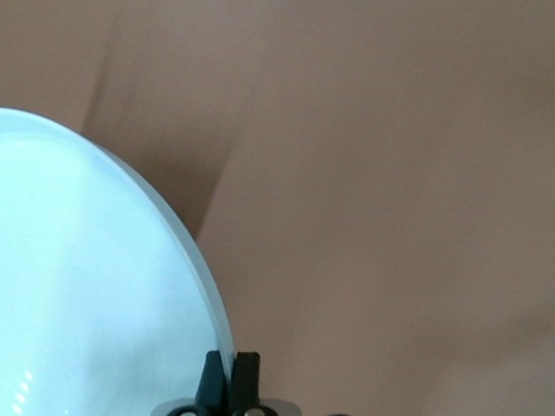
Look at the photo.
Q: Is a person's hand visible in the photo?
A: No, there is no hand visible in the photo.
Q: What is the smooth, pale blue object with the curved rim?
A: It appears to be a plate.
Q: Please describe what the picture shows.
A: The picture shows part of a pale blue, round, plate-like object beside a plain brown surface, with black gripper tips at the bottom edge.
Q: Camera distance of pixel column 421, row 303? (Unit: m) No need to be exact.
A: 0.65 m
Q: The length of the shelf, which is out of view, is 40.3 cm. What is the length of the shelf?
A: 40.3 cm
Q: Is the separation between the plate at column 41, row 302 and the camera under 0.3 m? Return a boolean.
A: true
